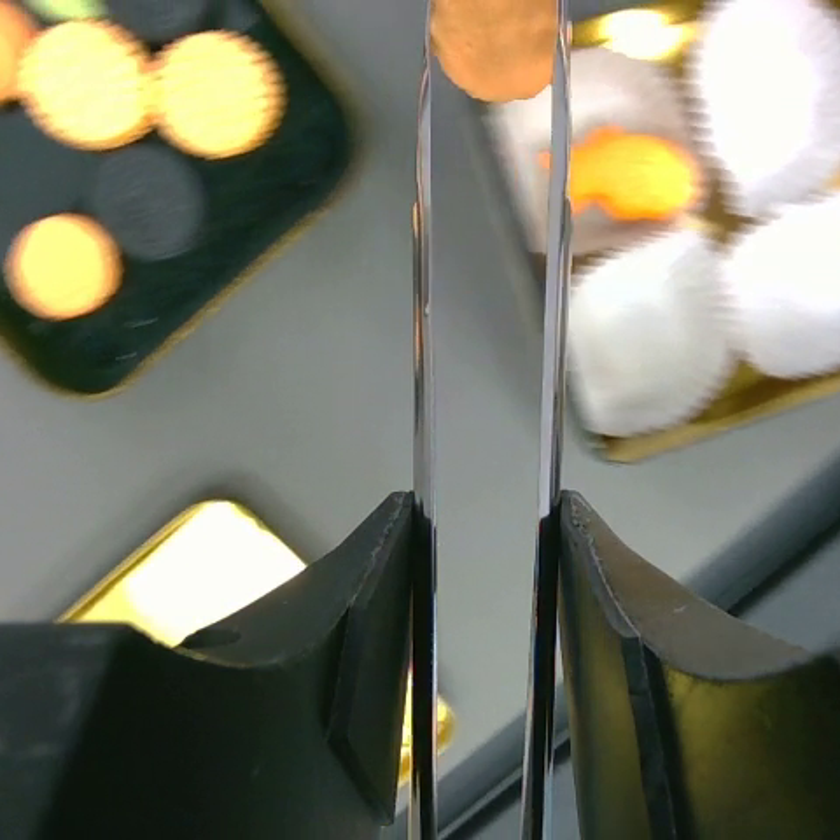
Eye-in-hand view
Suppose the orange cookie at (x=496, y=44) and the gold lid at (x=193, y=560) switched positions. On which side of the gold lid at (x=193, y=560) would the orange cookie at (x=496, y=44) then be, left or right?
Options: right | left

left

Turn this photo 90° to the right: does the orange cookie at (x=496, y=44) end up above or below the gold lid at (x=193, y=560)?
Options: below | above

below

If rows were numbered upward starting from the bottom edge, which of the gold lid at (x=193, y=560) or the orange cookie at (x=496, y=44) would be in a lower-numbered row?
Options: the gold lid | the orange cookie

the gold lid

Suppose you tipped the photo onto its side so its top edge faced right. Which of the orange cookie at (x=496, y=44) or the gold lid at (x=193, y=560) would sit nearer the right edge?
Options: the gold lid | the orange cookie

the orange cookie

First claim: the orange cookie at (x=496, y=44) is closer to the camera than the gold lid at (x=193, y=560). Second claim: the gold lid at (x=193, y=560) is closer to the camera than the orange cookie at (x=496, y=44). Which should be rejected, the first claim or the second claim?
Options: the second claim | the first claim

the second claim

